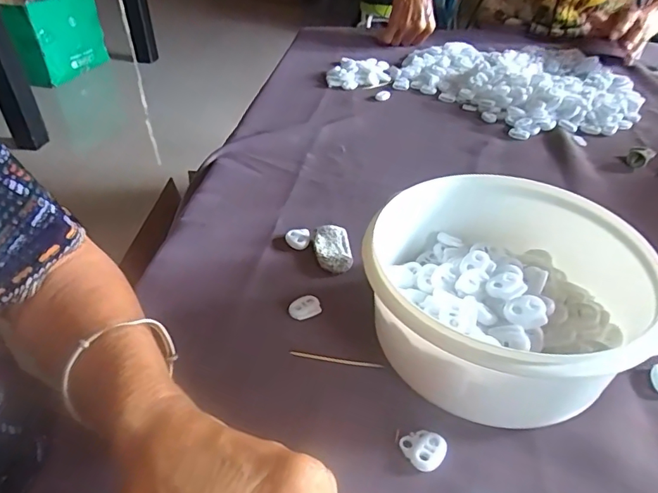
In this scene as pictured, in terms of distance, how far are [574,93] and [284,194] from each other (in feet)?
1.243

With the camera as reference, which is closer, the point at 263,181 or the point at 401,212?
the point at 401,212

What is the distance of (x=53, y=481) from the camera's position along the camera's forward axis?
245 millimetres

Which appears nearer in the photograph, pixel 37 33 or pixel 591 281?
pixel 591 281

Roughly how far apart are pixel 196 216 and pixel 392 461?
26.1 centimetres

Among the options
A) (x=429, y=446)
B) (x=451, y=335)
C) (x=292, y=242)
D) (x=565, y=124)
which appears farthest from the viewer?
(x=565, y=124)

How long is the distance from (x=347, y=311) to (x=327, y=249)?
0.222ft

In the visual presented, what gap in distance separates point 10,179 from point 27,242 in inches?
1.44

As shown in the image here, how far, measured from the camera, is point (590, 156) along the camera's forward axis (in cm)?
49.9

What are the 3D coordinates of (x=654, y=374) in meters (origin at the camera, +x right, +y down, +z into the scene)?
(0.197, 0.078, 0.288)

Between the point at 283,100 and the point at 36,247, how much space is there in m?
0.416

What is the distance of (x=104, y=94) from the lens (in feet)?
7.180

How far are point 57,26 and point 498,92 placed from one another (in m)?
1.852

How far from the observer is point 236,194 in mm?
452

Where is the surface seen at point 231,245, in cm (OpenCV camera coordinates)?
(-8.0, -0.1, 39.1)

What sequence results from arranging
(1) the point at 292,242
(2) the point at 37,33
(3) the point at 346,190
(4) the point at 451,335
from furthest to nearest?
(2) the point at 37,33
(3) the point at 346,190
(1) the point at 292,242
(4) the point at 451,335

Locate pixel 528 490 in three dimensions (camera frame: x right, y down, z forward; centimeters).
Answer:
(10.0, 12.3, 23.9)

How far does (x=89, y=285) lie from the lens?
0.276 m

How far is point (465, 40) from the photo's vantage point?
2.499ft

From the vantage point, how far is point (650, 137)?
0.550m

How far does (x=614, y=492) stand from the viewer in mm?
238

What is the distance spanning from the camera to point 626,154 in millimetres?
502

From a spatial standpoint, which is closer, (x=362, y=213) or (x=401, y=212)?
(x=401, y=212)
